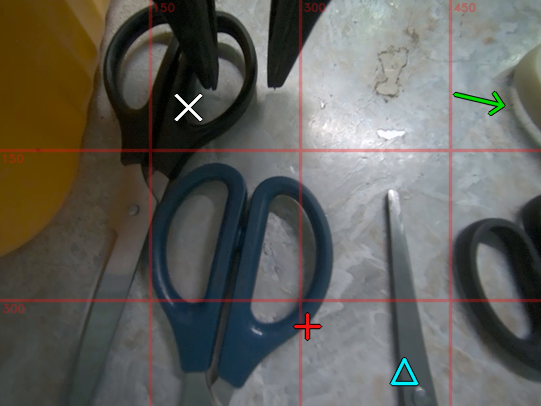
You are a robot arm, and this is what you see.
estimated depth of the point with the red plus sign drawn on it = 9 centimeters
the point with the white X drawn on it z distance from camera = 10 centimeters
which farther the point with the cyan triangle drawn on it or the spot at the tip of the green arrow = The spot at the tip of the green arrow
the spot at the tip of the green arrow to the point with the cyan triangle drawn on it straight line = 11 centimeters
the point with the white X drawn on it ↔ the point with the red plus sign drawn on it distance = 10 centimeters
